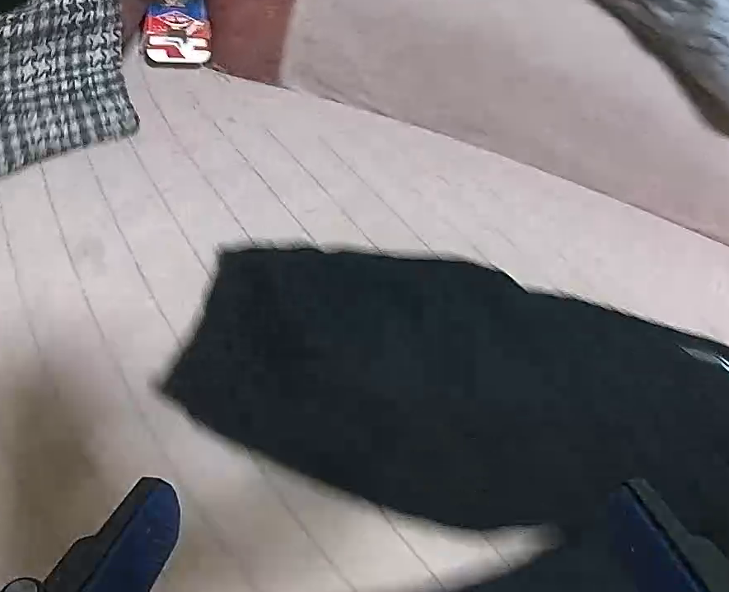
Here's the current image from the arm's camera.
(1) I need the actual distance from pixel (245,3) to pixel (666,247), not the on-screen one. Tell me briefly.
Solution: Estimated: 18.1 inches.
(2) I need the actual distance from pixel (347,505) to pixel (636,266), not the on-screen one. Tell me briefly.
Solution: Estimated: 12.9 inches.
(3) I need the actual distance from pixel (18,76) to pixel (263,95), not the on-screen one. Tell me briefly.
Solution: Estimated: 8.1 inches.
(4) Is it the case that pixel (435,326) lies farther from the camera than pixel (666,247)?
Solution: No.
(5) What depth would a depth sensor at the camera report for pixel (636,266)? Answer in a sentence.
Solution: That's 15.5 inches.
(6) What distance is pixel (18,76) from the camera at? Answer in a sentence.
Solution: Pixel (18,76) sits about 11.0 inches away.
(7) Find the depth of pixel (245,3). Answer in a sentence.
Solution: It's roughly 15.4 inches from the lens.
(8) pixel (263,95) or pixel (347,505) nearer to camera
Answer in a sentence.
Solution: That would be pixel (347,505).
